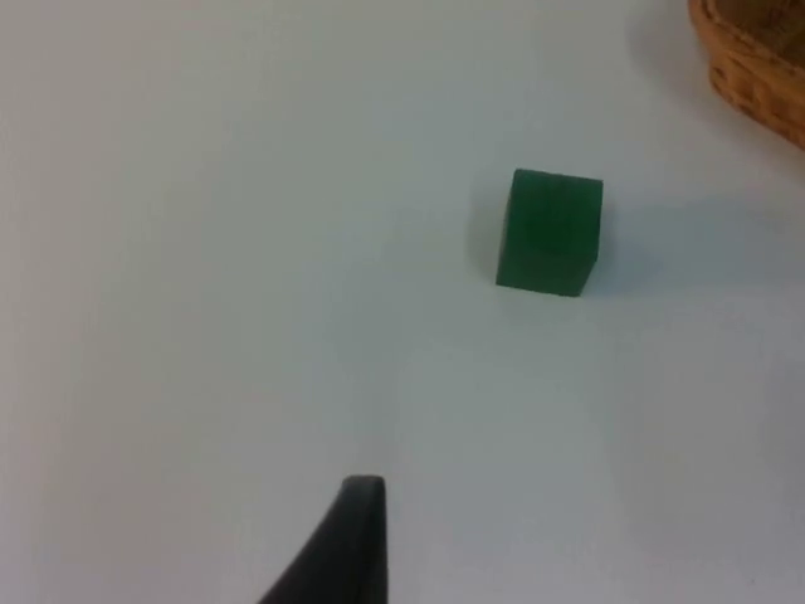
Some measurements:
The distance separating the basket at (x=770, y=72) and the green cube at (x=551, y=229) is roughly 0.160 m.
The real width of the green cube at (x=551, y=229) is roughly 0.049 m.
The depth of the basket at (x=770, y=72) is 0.437 m.
